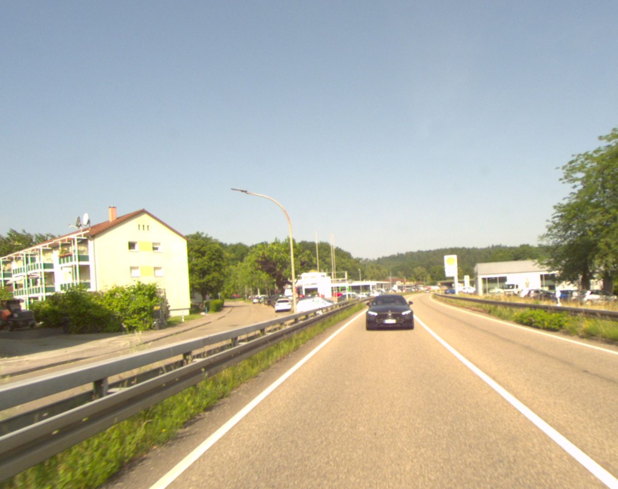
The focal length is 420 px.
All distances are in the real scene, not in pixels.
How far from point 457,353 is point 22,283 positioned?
2429 inches

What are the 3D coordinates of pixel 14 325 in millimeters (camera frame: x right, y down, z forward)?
(-21897, 6420, 35496)

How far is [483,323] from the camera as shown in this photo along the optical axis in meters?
19.1

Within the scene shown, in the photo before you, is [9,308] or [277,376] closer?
[277,376]

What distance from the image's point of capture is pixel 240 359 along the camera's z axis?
7564mm

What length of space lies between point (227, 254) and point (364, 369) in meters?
68.3

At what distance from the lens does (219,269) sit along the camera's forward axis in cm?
7459

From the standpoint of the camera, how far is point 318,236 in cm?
4505

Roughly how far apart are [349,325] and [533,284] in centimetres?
5631

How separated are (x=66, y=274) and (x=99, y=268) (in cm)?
826

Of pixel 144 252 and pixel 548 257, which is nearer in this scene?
pixel 144 252

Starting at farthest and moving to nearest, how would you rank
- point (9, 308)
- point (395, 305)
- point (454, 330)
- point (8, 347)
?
point (9, 308)
point (8, 347)
point (395, 305)
point (454, 330)

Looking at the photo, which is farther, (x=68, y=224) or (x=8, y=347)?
(x=68, y=224)

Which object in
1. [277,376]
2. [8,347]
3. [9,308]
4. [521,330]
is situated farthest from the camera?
[9,308]

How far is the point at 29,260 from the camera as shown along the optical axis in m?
53.9

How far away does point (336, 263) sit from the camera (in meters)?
46.2

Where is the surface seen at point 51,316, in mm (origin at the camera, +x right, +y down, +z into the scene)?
(-18585, 5581, 34206)

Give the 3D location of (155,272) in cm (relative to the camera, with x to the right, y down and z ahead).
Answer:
(-1567, 330, 4778)

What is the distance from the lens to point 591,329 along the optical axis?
1099 cm

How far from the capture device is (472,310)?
2937 cm

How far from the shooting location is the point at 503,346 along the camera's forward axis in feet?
36.8

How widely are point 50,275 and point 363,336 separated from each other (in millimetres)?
49220

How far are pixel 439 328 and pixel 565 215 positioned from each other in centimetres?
3832
